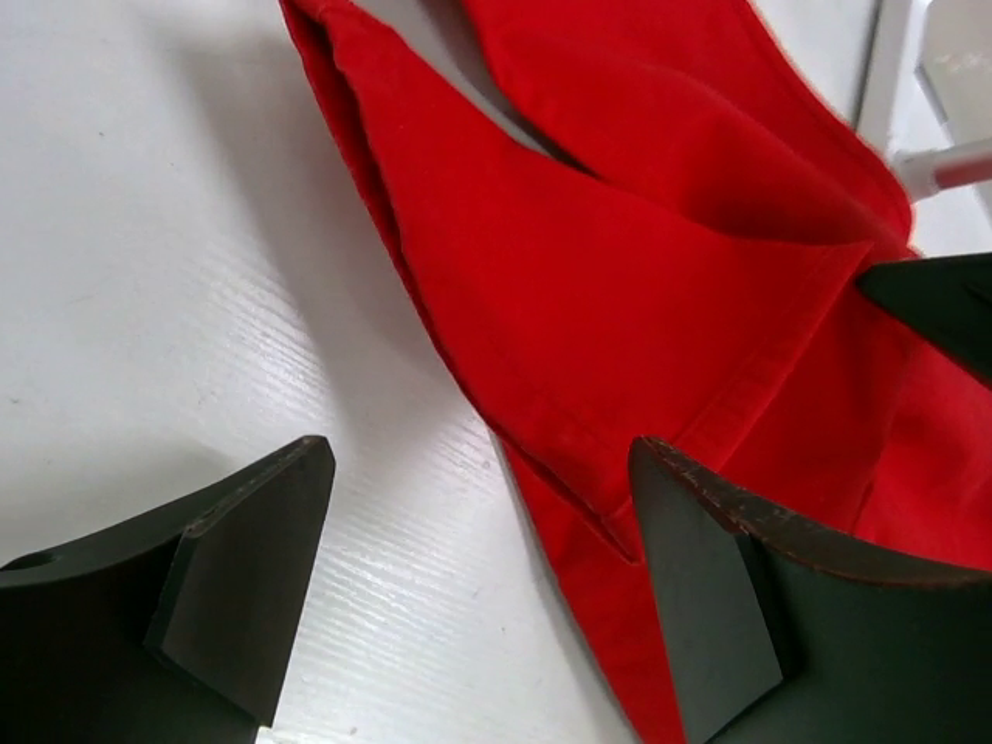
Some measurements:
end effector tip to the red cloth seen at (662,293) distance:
9.8 centimetres.
